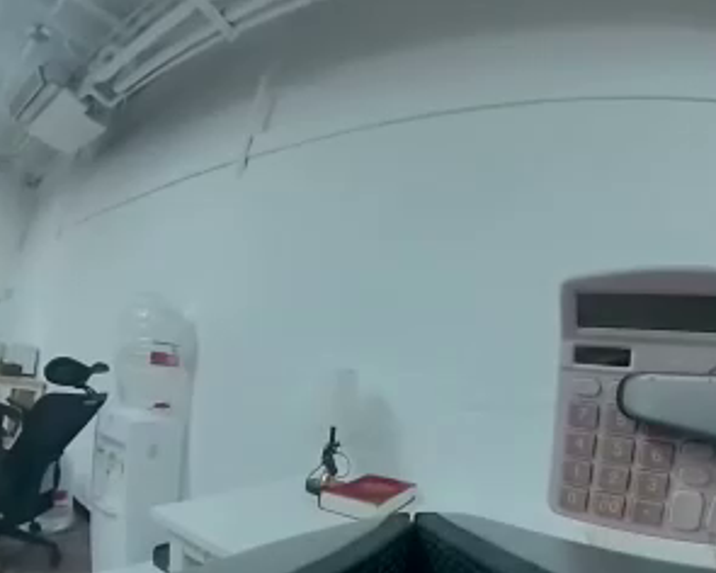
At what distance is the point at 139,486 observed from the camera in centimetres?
127.3

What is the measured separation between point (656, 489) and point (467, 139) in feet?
4.55

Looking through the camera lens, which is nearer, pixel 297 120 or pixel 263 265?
pixel 263 265

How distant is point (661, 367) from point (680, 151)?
1.31 m

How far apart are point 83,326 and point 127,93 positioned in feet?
5.40

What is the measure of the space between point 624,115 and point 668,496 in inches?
56.12

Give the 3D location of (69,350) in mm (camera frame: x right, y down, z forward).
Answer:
(-2161, 407, 2376)

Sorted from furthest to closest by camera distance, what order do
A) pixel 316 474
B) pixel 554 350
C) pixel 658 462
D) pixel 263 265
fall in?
1. pixel 263 265
2. pixel 316 474
3. pixel 554 350
4. pixel 658 462

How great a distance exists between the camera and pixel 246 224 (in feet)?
5.71

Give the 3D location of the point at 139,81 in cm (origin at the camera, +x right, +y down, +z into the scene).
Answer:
(-145.5, -138.6, 218.4)

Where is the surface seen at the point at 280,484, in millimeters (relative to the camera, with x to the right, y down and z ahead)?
(-253, 603, 1024)

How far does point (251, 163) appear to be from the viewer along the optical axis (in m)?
1.88

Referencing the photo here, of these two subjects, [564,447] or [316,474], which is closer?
[564,447]

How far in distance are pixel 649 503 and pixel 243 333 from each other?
1536 mm

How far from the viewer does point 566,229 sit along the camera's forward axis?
3.431 feet

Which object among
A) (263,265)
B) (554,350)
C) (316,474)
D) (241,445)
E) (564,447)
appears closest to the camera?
(564,447)

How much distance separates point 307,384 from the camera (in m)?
1.30

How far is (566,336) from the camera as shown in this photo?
18.4 centimetres

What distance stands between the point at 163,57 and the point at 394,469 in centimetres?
252.3

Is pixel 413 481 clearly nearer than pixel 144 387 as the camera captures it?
Yes

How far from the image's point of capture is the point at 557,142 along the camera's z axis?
45.49 inches

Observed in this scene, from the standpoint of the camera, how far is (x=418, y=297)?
3.956ft

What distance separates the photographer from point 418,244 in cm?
127.2
